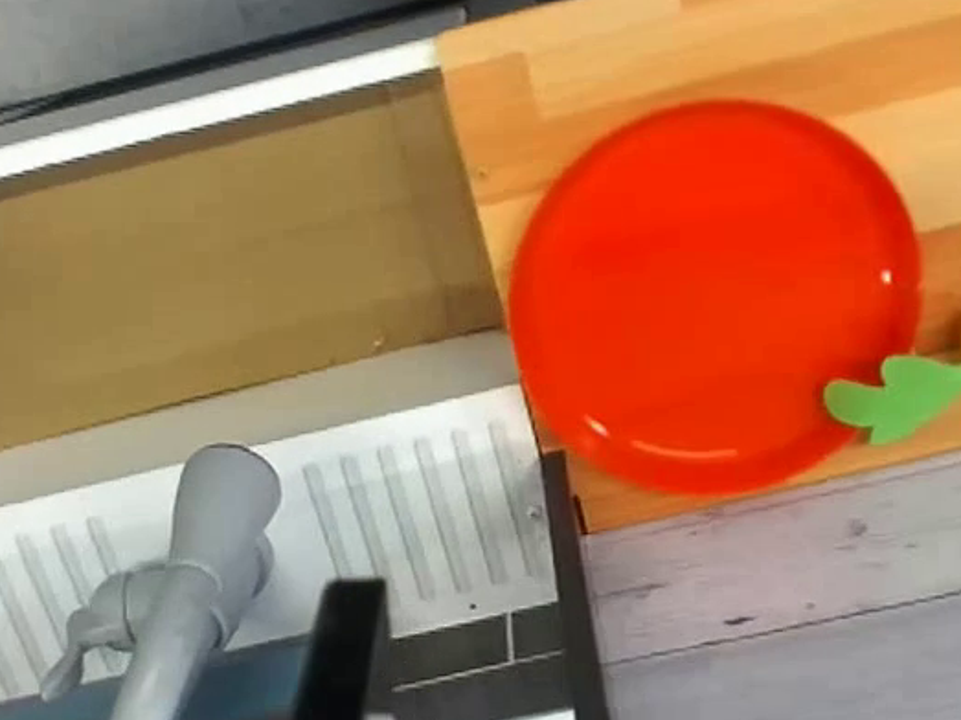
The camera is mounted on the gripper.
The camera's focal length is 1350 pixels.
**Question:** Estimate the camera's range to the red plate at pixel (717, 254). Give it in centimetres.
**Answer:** It's roughly 59.3 cm from the lens.

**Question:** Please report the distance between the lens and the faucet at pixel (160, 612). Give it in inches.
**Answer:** Maybe 20.2 in.

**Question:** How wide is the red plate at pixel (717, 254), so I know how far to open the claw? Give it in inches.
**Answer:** I'd say 7.1 in.

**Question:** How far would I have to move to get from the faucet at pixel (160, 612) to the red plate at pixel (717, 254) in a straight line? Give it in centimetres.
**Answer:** I get 28.0 cm.

